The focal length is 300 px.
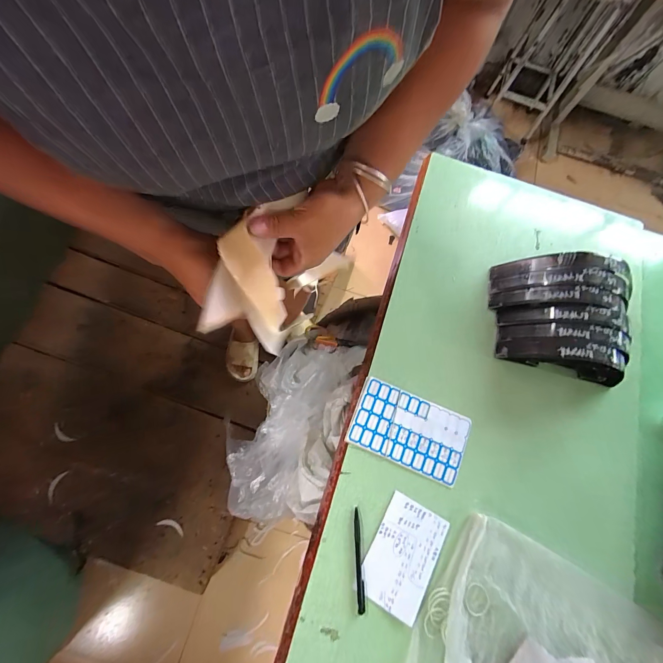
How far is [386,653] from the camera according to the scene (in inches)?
17.25

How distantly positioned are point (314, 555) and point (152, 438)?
2.765 ft

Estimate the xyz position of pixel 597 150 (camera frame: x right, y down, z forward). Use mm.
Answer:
(1461, -996, 1666)

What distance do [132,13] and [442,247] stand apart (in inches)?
24.64

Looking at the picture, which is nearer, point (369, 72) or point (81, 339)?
point (369, 72)

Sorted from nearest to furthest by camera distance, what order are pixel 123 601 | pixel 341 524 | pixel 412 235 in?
pixel 341 524 → pixel 412 235 → pixel 123 601

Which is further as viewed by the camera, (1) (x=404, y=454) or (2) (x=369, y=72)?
(1) (x=404, y=454)

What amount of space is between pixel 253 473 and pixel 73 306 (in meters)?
0.948

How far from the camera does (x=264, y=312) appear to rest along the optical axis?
12.35 inches

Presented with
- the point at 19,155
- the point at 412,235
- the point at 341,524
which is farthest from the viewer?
the point at 412,235

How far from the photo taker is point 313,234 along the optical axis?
32.3 cm

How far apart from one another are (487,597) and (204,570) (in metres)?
0.873

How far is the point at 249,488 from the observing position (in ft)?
2.039

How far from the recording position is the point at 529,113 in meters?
1.640

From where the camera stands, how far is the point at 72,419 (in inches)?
41.30

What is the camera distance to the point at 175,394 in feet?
3.695

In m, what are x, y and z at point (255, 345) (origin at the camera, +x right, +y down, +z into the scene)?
(-0.283, 0.054, 1.137)

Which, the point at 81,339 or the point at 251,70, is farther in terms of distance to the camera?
the point at 81,339

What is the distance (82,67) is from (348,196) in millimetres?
214

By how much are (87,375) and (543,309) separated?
136.9cm

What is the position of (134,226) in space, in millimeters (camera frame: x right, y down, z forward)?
(-187, -100, 289)

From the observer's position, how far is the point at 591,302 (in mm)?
508

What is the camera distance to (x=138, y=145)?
0.177 m
